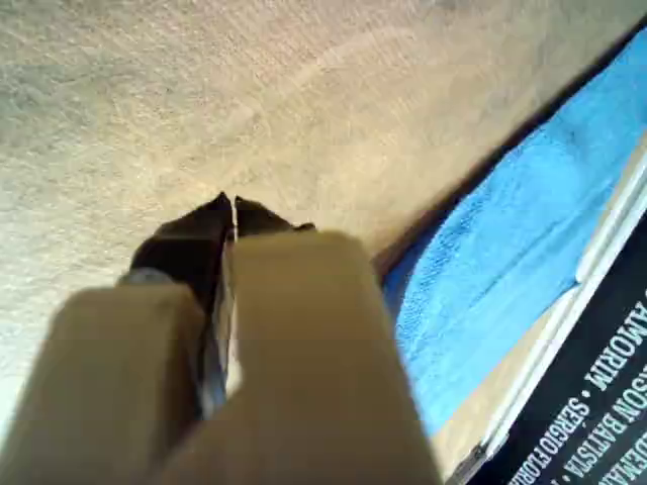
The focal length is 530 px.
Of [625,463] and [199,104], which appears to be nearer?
[199,104]

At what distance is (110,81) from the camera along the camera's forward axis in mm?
79

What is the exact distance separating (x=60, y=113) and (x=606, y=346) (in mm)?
720

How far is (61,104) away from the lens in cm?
7.5

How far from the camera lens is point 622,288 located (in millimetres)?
605

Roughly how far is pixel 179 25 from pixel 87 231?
0.037 meters

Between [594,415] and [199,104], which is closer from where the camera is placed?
[199,104]

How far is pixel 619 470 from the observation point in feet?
2.343

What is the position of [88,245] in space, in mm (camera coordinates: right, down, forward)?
(-37, -1, 92)

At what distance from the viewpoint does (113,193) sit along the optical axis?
0.090m

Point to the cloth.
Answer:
(505, 254)

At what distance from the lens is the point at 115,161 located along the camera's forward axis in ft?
0.284

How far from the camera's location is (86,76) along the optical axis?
0.076m

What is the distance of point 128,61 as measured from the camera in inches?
3.09

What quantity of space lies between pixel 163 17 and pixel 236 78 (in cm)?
1.9

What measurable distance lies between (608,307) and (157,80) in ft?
2.211

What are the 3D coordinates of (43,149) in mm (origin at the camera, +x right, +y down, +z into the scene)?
(-37, -15, 77)

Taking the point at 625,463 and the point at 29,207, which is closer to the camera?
the point at 29,207
